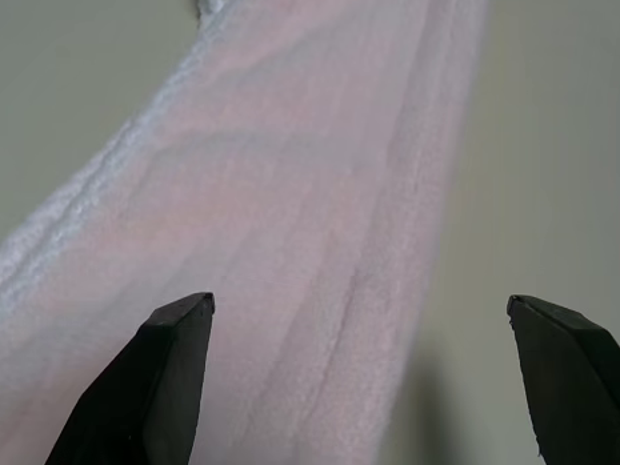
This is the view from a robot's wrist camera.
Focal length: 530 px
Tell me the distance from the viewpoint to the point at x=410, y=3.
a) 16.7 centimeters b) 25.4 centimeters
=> b
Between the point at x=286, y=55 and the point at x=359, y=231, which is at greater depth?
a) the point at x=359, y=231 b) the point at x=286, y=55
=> b
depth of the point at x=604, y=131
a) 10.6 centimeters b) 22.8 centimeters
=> b
